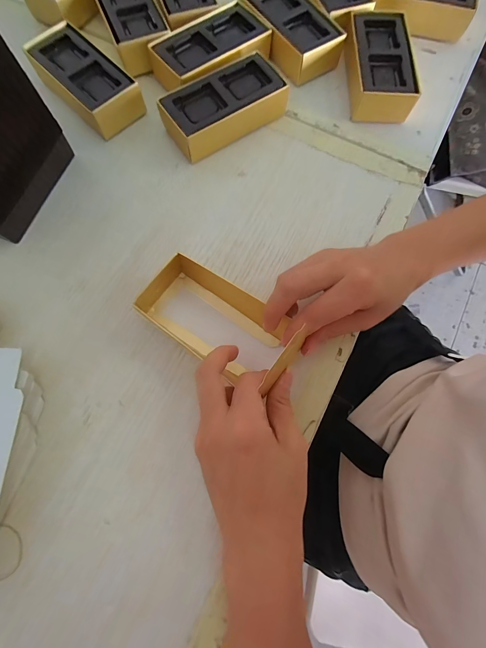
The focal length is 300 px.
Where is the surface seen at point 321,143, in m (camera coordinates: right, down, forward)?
(0.080, -0.184, 0.304)

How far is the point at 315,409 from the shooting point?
239mm

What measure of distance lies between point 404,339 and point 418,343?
0.055ft

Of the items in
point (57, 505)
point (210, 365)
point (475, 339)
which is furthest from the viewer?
point (475, 339)

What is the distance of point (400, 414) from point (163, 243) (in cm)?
30.5

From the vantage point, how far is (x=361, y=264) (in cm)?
19.7

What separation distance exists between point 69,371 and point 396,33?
45.8 centimetres

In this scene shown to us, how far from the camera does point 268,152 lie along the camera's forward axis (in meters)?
0.299

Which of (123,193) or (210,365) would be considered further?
(123,193)

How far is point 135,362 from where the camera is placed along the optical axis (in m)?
0.245

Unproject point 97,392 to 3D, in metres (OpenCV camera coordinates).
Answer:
(-0.117, 0.055, 0.240)

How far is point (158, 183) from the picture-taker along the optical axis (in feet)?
0.948

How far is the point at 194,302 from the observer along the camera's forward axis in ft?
0.844

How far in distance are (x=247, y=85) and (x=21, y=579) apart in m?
0.445

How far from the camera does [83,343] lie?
0.808 feet

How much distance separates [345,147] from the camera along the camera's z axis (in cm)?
30.3

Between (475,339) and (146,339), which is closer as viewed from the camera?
(146,339)

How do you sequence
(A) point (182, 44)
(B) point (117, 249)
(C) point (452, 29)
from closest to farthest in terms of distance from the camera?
(B) point (117, 249) → (A) point (182, 44) → (C) point (452, 29)

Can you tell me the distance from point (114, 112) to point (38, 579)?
1.277 ft

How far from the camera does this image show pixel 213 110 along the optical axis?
27.9cm

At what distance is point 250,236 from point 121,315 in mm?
136

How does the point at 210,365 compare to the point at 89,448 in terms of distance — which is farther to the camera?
the point at 89,448

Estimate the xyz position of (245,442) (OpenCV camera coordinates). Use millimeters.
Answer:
(1, 65, 164)
